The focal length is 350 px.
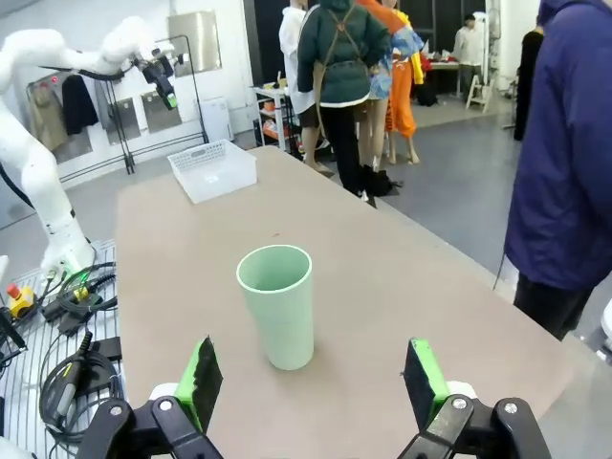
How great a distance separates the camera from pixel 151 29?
3.115m

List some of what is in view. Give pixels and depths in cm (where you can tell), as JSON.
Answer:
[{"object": "basket", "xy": [212, 172]}, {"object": "cup", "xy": [278, 306], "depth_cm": 36.9}]

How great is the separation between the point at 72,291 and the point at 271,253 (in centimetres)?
72.7

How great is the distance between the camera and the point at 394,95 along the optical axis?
2.709 meters

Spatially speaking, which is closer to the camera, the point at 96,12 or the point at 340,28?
the point at 340,28

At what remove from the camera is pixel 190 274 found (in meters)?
0.653

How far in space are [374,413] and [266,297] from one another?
0.201 metres

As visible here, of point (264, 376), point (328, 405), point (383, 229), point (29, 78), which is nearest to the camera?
point (328, 405)

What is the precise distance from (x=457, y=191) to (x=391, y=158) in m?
0.750

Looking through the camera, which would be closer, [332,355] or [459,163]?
[332,355]

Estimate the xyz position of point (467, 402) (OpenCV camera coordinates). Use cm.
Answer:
(5.0, 5.0, 9.3)

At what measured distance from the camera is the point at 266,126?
11.244 ft

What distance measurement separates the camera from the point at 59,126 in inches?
118.19

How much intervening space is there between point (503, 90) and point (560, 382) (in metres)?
5.536

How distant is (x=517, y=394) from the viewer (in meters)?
0.372

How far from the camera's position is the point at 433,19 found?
14.331 ft

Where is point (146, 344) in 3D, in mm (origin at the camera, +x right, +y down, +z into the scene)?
(-263, 167, 507)

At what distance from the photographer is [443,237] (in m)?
2.069
